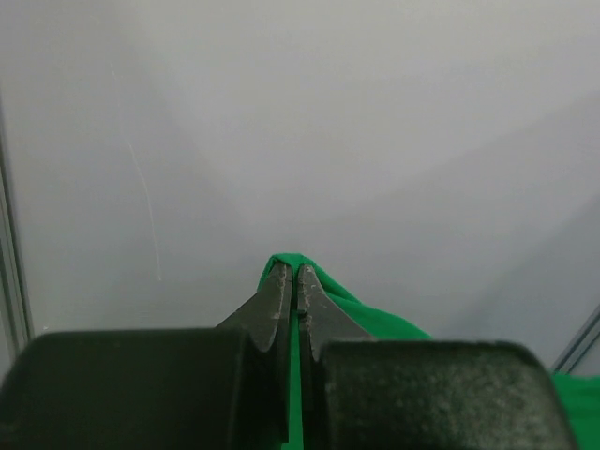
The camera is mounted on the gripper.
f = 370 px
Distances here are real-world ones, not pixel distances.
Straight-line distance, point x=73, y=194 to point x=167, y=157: 0.16 m.
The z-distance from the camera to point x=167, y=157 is 0.55 m.
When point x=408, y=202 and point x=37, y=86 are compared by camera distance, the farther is point x=408, y=202.
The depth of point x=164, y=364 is 0.03 m.
